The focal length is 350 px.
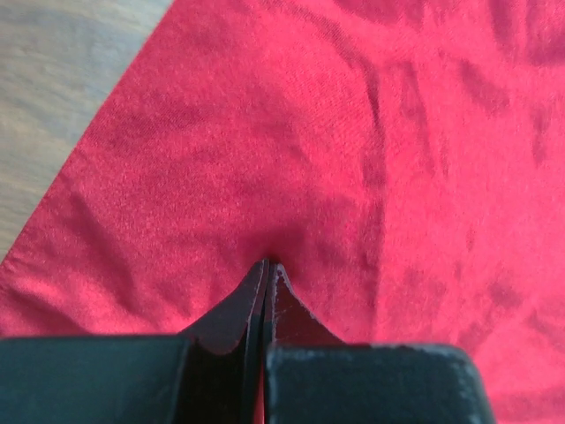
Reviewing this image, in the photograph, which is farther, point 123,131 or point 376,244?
point 376,244

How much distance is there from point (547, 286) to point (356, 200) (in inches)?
4.23

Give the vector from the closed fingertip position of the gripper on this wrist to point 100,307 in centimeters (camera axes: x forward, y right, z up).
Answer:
(0.5, -7.6, -1.7)

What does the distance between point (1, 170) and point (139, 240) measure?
5.6 centimetres

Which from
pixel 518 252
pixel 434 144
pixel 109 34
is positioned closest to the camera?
pixel 109 34

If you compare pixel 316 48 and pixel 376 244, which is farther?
pixel 376 244

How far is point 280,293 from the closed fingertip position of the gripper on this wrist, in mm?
42

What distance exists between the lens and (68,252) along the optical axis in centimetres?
14.3

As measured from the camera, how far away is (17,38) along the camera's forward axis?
0.365 feet

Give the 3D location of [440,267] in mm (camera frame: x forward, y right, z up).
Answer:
(155, 69, -24)

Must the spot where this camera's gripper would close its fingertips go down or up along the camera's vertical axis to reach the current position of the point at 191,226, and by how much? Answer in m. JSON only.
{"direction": "up", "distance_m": 0.020}

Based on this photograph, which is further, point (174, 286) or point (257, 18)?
point (174, 286)

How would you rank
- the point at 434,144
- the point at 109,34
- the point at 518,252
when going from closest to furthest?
the point at 109,34 < the point at 434,144 < the point at 518,252

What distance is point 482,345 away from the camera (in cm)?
17.6

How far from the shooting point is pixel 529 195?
143 millimetres

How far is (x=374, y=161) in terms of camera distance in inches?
5.27

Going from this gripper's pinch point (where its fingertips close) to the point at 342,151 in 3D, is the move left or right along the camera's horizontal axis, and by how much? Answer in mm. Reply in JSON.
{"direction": "right", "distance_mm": 29}

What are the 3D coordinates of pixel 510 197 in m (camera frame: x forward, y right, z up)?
(0.143, 0.093, 0.007)

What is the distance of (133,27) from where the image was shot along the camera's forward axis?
11.2 cm

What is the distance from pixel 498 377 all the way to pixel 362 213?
130mm

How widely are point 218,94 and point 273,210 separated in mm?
49

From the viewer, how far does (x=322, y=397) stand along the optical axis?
0.030 meters

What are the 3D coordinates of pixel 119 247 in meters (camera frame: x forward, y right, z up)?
(0.142, -0.070, -0.014)

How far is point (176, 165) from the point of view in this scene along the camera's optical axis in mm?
131

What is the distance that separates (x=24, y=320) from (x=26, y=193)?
0.203 feet

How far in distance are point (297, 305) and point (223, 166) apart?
62 mm

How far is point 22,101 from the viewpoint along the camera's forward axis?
11.9cm
